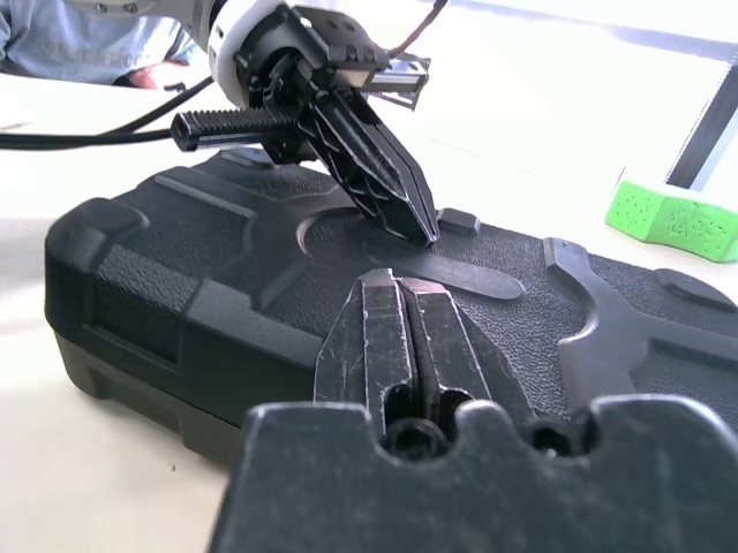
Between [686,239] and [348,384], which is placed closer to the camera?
[348,384]

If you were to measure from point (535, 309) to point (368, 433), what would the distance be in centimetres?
11.1

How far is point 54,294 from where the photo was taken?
0.126m

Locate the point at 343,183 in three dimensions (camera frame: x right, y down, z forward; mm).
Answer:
(-8, -36, 177)

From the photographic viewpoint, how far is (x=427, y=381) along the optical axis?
6.4 centimetres

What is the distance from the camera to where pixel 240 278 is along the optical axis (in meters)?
0.123

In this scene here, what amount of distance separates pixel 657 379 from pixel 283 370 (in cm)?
9.9

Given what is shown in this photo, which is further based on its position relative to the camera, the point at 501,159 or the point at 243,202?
the point at 501,159

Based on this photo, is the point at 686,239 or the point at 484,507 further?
the point at 686,239

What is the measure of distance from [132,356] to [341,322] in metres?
0.076

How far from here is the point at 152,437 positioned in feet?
0.461

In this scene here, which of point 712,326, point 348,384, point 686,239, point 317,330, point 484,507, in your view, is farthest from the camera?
point 686,239

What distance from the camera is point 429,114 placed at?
0.553 metres

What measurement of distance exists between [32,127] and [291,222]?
36.3cm

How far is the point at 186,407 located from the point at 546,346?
102mm

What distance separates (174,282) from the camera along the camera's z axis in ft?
0.392

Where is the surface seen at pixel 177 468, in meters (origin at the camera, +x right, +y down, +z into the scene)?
(-0.054, 0.056, 0.133)

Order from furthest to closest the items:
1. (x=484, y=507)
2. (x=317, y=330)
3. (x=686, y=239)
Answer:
(x=686, y=239)
(x=317, y=330)
(x=484, y=507)

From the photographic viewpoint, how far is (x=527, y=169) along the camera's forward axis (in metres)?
0.504

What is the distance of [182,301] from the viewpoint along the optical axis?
0.382 ft

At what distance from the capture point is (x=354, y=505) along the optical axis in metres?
0.040

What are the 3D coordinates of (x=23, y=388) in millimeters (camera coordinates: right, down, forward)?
(-109, 37, 146)

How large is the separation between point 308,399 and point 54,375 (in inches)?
4.01
